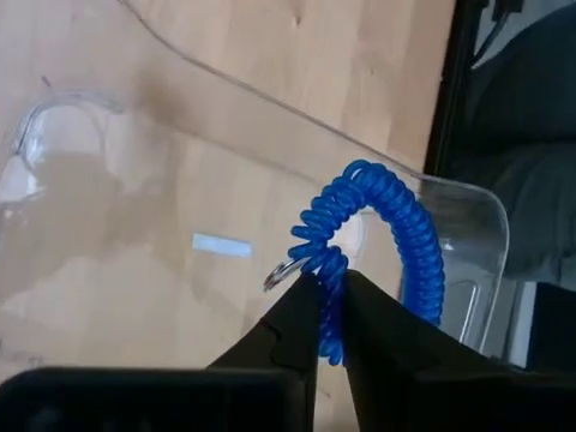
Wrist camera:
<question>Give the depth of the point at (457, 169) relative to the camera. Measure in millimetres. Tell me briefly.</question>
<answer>About 354 mm.</answer>
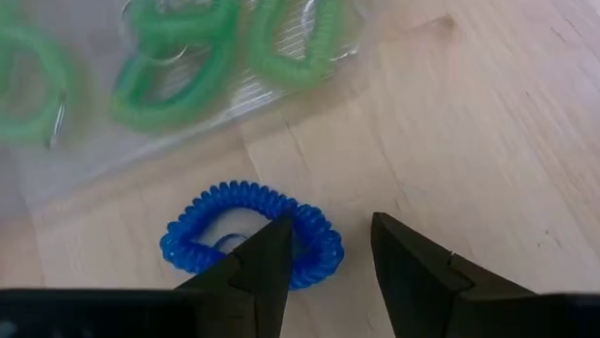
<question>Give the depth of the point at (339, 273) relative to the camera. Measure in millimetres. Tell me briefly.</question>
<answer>About 103 mm.</answer>
